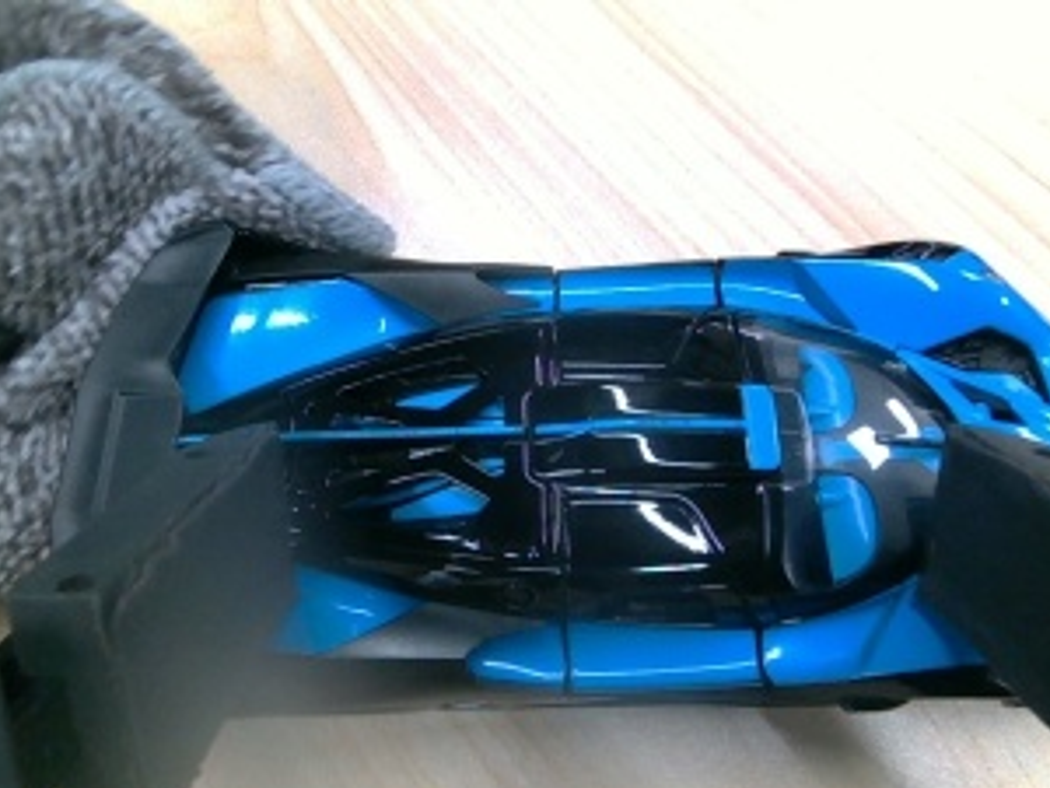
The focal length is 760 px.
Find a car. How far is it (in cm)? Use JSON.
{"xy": [614, 453], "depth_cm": 9.4}
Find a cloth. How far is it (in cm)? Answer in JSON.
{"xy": [92, 148], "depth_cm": 10.5}
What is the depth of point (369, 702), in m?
0.096
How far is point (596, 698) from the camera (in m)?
0.099
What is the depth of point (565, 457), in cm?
9.4
